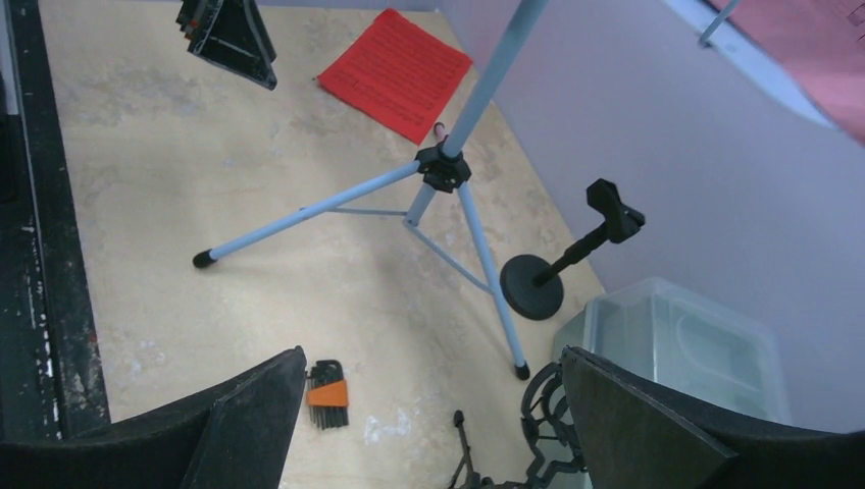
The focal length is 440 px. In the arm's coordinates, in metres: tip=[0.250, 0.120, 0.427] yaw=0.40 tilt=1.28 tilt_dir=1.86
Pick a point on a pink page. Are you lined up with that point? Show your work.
Pink page: at (806, 31)
Spot straight below the gripper: (307, 461)
Offset right in the image ≈ 0.121 m
Offset up in the image ≈ 0.113 m
Image right, in the arm's axes = (cos(yaw), sin(yaw)) = (cos(0.40), sin(0.40)) = (0.921, 0.389)
Image up, in the arm's axes = (-sin(yaw), cos(yaw)) = (-0.389, 0.921)
Move = offset right × image right + offset up × image up = 0.121 × (0.921, 0.389) + 0.113 × (-0.389, 0.921) = (0.067, 0.151) m
Goal = tip + move = (0.250, 0.120) + (0.067, 0.151) = (0.317, 0.271) m
Length of the move = √(0.067² + 0.151²) = 0.165 m
Lined up (within 0.02 m)? 0.165 ≥ 0.02, so no
